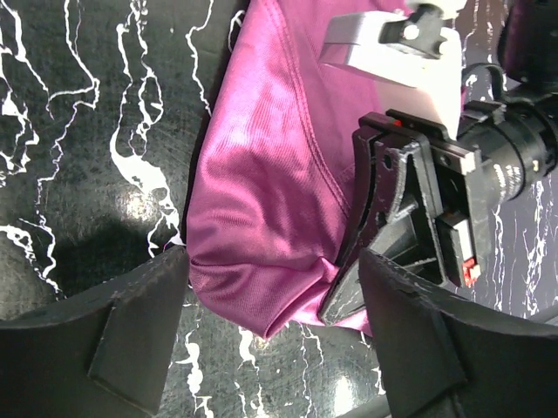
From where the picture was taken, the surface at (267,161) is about 19.9 cm away.
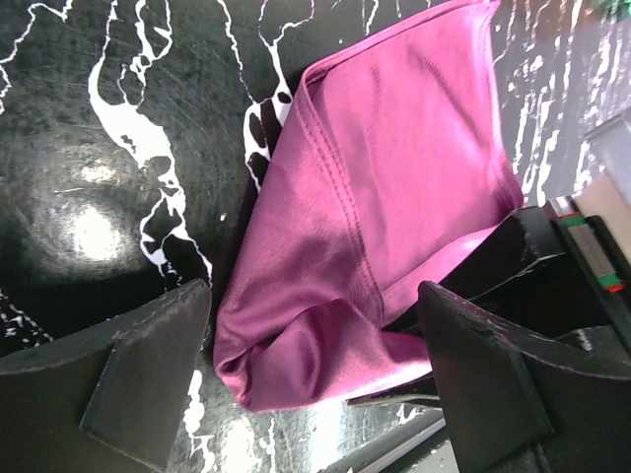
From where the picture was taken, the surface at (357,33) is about 18.5 cm away.
